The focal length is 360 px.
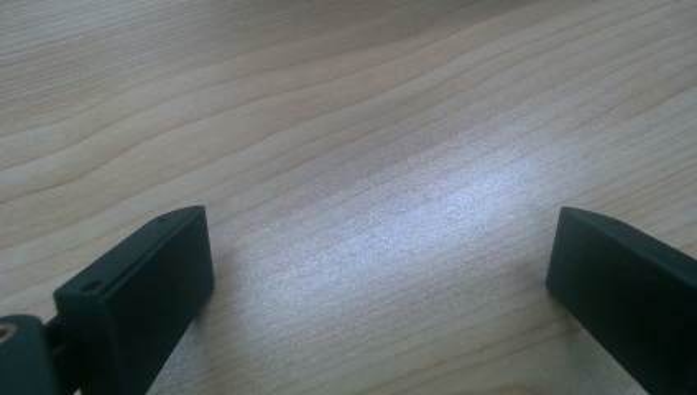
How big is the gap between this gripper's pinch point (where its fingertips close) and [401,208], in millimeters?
29

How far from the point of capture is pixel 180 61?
0.582 feet

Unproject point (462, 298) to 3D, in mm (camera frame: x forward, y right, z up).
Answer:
(124, 40, -35)

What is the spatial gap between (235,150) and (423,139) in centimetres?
8.0

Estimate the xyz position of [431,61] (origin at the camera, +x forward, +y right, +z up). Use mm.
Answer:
(176, 41, 67)

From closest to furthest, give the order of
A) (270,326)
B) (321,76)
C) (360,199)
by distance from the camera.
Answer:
(270,326) → (360,199) → (321,76)

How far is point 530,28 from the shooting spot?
18.7 cm

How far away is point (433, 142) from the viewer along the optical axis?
15.3 centimetres

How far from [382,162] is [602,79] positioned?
11.7 cm

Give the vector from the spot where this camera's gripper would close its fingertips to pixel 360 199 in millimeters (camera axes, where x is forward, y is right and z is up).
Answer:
(27, -5, 7)

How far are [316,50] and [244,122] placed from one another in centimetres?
5.5

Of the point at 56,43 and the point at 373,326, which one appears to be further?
the point at 56,43

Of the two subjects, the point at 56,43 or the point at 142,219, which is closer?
the point at 142,219

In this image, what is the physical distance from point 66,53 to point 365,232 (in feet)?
0.595

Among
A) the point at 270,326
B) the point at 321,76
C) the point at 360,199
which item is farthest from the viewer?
the point at 321,76

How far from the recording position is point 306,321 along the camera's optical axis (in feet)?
0.396

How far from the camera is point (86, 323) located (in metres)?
0.061

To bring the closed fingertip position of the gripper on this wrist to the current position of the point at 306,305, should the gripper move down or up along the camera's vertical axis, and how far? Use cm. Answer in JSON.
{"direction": "down", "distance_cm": 2.9}

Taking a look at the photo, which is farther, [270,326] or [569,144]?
[569,144]

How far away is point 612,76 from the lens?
0.560ft

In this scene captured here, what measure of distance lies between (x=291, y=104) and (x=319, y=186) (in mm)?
45

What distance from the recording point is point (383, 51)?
18.0cm

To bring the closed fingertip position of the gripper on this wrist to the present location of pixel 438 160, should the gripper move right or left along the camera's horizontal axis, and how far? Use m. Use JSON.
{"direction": "right", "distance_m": 0.028}

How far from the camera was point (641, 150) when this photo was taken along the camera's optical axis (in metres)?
0.151

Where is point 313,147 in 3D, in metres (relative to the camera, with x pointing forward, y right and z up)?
(0.153, -0.015, 0.022)

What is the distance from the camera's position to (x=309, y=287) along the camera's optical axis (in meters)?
0.126

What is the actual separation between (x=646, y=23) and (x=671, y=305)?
19.7 cm
